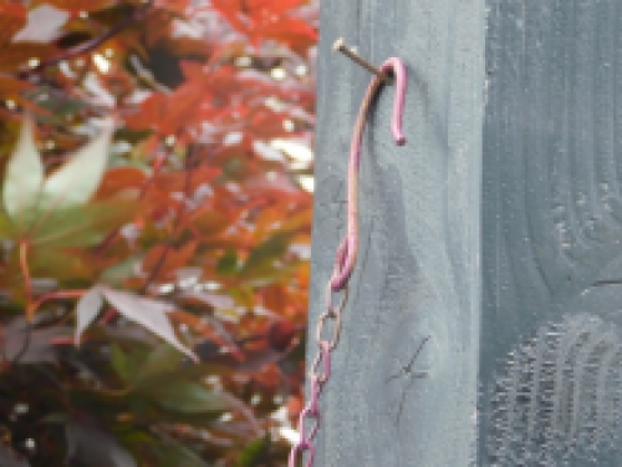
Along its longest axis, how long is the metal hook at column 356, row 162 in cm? 8.2 cm
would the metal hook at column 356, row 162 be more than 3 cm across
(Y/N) N
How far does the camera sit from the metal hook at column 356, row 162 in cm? 43.6 cm
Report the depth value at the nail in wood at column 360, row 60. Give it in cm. 42.7 cm
